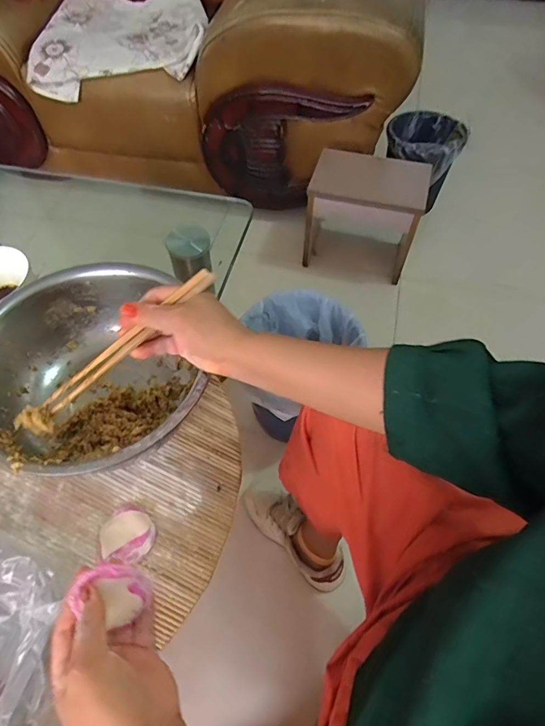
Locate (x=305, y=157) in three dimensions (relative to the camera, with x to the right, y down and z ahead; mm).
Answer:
(90, -570, 1207)

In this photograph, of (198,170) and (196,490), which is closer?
(196,490)

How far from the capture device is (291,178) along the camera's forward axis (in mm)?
1261

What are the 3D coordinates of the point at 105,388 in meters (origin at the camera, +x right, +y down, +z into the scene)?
(-0.228, 0.034, 0.578)

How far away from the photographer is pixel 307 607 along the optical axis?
0.822m

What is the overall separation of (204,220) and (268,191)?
21.3 centimetres

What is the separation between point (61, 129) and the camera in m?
1.275

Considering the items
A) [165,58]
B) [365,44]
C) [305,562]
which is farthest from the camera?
[165,58]

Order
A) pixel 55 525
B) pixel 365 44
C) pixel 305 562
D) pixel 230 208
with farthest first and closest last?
pixel 230 208, pixel 365 44, pixel 305 562, pixel 55 525

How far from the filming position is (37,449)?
1.635 feet

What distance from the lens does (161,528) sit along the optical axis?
47.7 cm

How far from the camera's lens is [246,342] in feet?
1.314

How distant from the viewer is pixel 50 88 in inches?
45.15

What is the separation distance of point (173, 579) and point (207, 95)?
3.775ft

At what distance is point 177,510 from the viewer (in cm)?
49.1

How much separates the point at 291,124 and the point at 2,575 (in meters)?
1.137

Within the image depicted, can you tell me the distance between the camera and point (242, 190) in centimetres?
133.9

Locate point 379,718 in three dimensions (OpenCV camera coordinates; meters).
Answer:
(0.077, 0.258, 0.315)

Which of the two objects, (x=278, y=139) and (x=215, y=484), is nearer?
(x=215, y=484)

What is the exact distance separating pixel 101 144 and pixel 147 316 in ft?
3.791

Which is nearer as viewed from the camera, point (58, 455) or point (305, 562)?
point (58, 455)

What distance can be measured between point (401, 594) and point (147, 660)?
0.266 meters

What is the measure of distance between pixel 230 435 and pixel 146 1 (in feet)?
4.531
